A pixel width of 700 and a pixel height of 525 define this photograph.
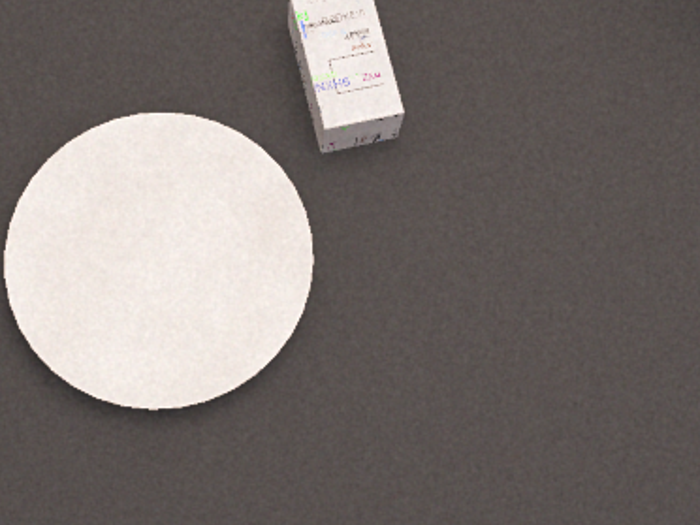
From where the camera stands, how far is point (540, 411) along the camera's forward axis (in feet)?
4.36

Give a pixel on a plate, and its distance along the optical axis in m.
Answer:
(159, 260), 1.336 m

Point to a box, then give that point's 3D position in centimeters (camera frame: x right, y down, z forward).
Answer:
(345, 66), at (-0.4, -16.9, 133.1)

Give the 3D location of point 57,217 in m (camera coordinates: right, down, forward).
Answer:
(-0.253, -0.039, 1.333)

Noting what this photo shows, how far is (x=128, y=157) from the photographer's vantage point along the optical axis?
1.35 m

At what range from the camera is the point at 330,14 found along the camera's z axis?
1.34 m

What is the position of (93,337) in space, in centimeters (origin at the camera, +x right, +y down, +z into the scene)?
(-21.7, 6.3, 131.1)

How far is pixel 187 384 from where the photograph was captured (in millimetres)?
1297

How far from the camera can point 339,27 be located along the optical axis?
1.34 metres

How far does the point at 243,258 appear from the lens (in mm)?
1342

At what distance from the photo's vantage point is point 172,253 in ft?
4.39

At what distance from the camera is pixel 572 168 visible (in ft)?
4.56
